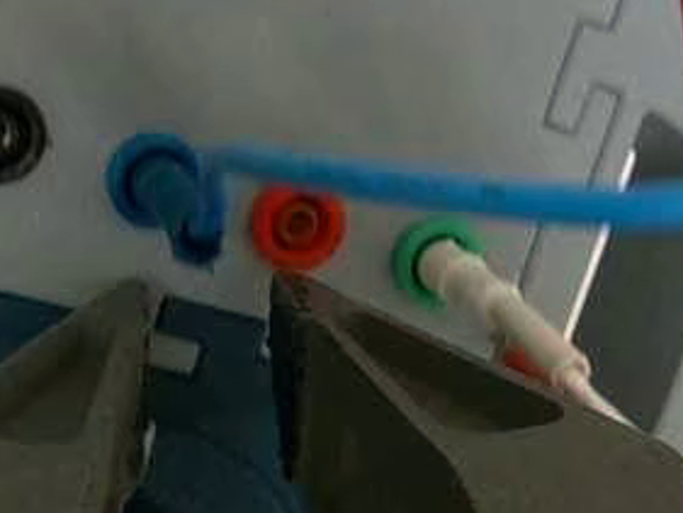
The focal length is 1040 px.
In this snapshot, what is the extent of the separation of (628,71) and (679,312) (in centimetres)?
4.2

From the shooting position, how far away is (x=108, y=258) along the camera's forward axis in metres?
0.147

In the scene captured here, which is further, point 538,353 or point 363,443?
point 538,353

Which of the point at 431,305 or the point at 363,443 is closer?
the point at 363,443

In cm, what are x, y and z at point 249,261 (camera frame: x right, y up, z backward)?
(-1.4, -0.1, -15.5)

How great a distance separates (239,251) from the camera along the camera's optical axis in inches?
6.05

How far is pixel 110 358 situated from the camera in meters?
0.106

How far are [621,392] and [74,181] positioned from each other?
0.322 ft

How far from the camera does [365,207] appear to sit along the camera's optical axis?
0.158 meters

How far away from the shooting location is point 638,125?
0.559ft

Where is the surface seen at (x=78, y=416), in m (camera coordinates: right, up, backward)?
(-0.024, -0.015, -0.093)

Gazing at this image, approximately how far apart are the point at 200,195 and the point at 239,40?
0.075 feet

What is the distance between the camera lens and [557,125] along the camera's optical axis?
6.51 inches

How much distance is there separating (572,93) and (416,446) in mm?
88

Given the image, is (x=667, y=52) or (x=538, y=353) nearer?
(x=538, y=353)

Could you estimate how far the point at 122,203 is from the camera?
0.475 ft

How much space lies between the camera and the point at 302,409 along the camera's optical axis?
0.128 m
